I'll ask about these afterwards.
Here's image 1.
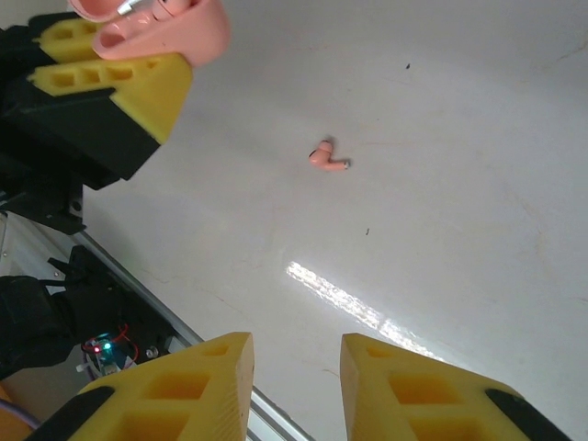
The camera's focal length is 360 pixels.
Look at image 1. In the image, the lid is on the left.
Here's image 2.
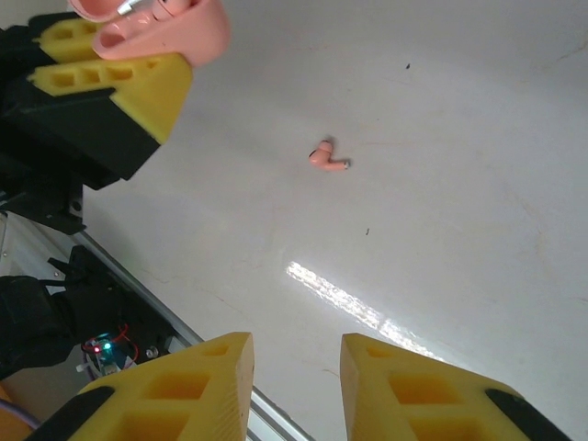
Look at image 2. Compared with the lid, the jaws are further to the right in the image.
